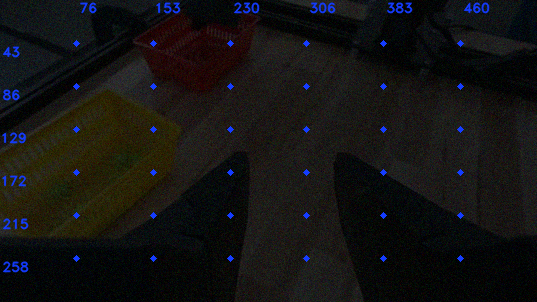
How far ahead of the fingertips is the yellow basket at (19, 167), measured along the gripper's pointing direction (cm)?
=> Around 18.6 centimeters.
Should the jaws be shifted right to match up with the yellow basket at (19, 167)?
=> No.
